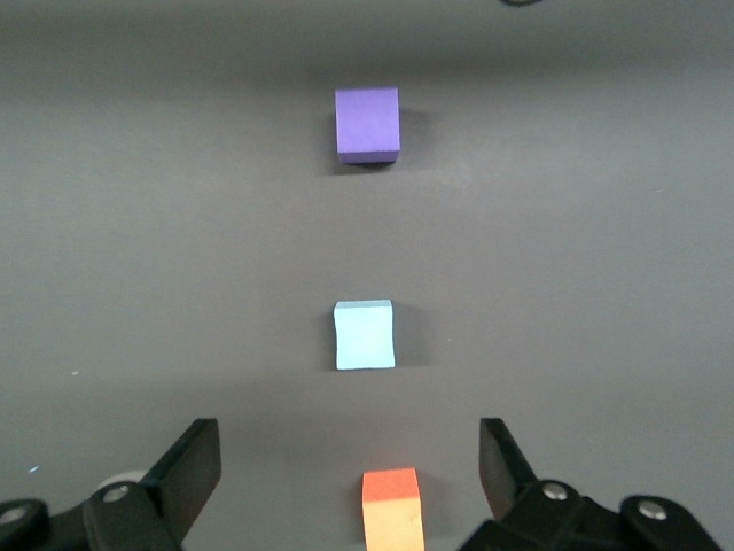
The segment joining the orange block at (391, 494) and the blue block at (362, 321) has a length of 0.191 m.
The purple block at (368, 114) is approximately 0.060 m in width.
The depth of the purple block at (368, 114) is 0.430 m.
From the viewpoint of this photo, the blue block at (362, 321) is 0.440 m away.
